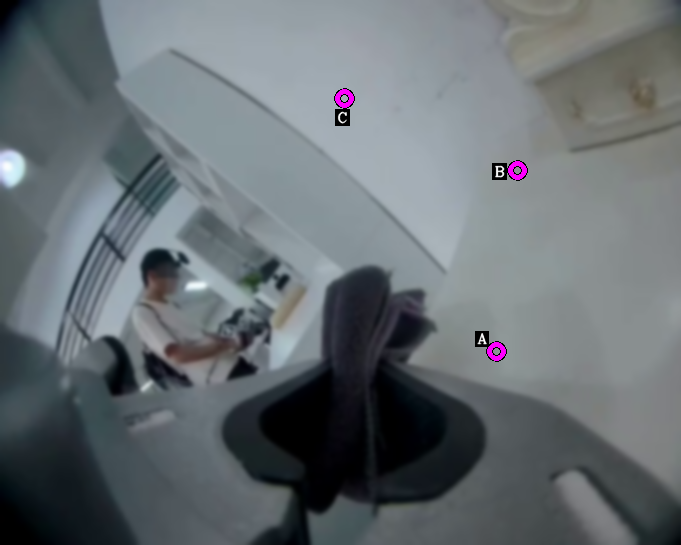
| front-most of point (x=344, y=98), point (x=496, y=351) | point (x=496, y=351) |
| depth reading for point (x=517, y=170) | 0.147 meters |
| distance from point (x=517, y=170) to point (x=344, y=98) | 0.375 meters |
